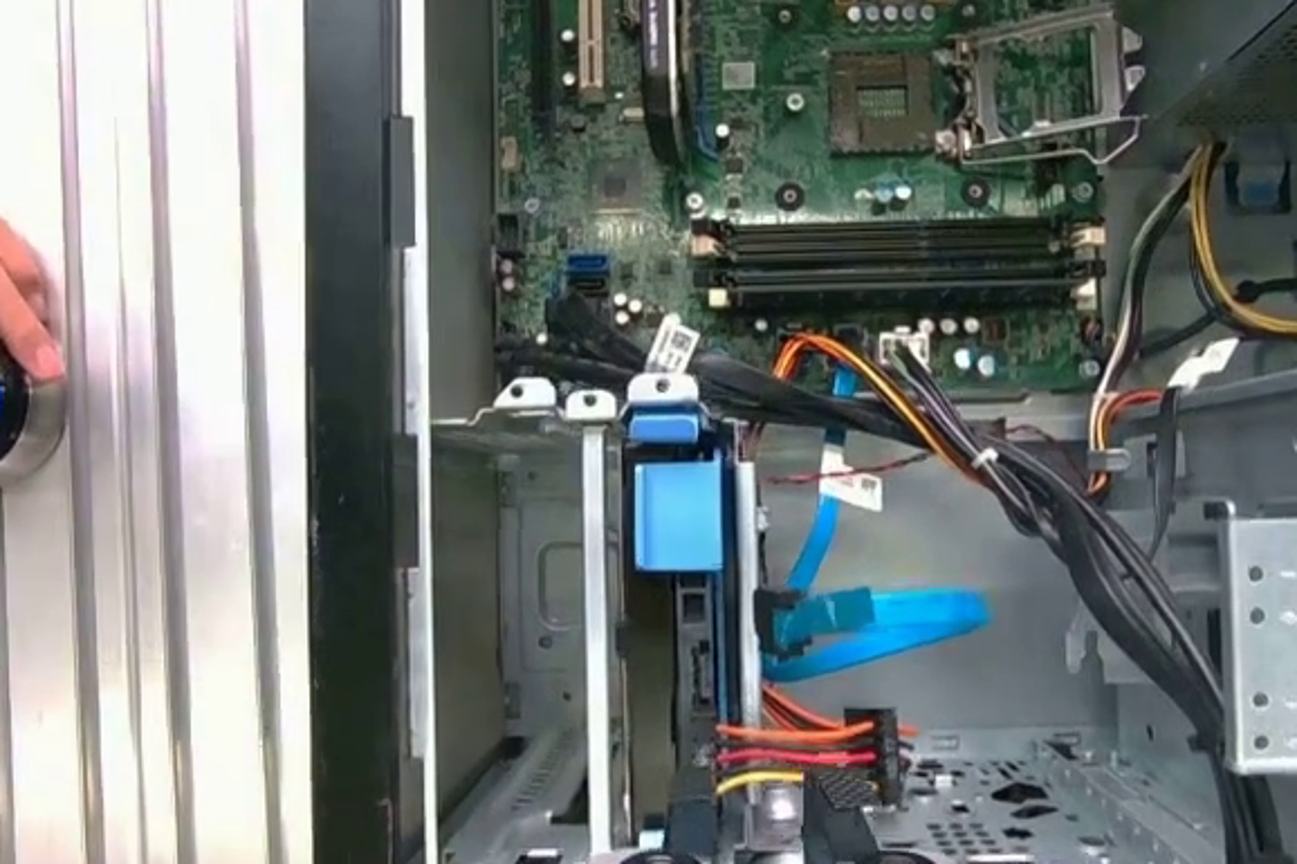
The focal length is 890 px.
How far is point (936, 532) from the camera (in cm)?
38.1
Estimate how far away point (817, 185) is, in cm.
36.9
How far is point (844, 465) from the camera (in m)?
0.318
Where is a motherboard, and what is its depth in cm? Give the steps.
Position in the image: (734, 97)
Endpoints: (499, 157), (1089, 157)
Apparent size = 1089 - 499 = 590 px
Actual size ~ 24.1 cm
Distance = focal length * actual size / apparent size = 890 * 24.1 / 590 = 36.4 cm
